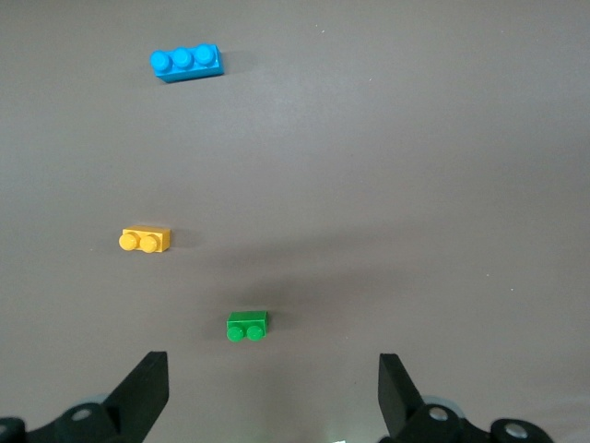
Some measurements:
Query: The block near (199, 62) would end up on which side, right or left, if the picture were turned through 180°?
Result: right
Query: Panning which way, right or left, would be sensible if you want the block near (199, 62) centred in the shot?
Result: left
